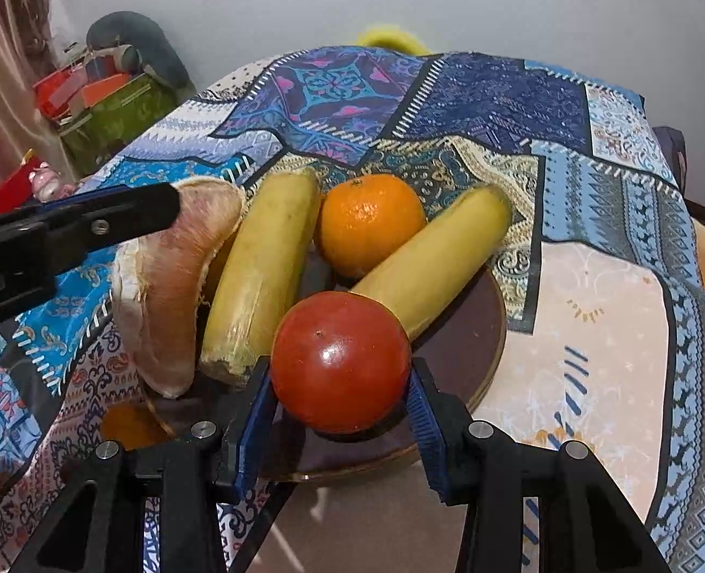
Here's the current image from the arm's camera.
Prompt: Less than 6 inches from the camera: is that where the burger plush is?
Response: The camera can't see the burger plush from here.

Prompt: Under 6 inches from the camera, the tomato?
Response: Yes

Prompt: From this vantage point, how far off is the orange located at column 370, row 231?
Response: 6.5 inches

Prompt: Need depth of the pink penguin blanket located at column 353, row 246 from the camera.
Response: This photo doesn't show any pink penguin blanket.

